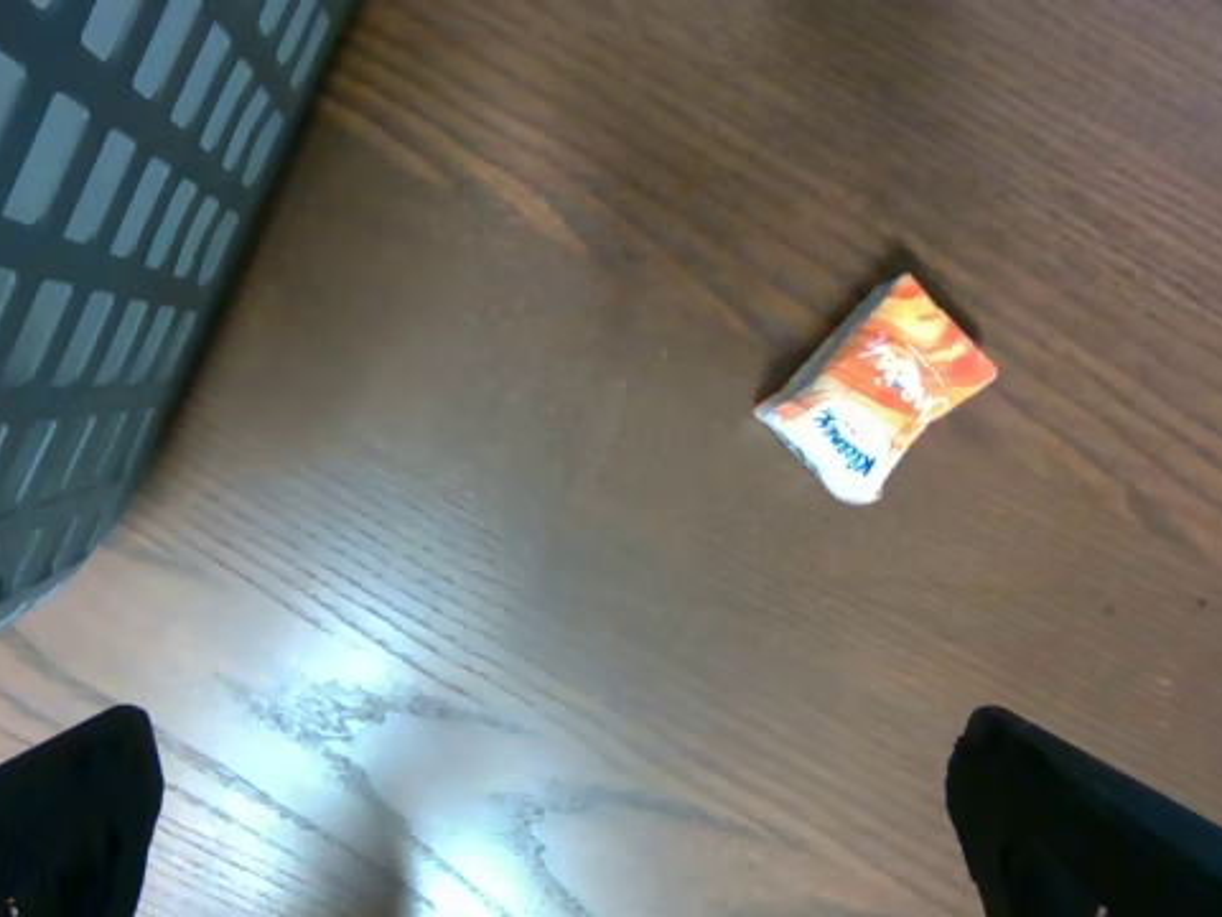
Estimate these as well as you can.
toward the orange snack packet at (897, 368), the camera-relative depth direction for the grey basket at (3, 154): farther
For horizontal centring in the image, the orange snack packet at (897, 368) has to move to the left.
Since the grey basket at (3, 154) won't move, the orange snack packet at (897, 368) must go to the left in the image to meet it.
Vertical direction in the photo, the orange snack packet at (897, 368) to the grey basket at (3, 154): up.
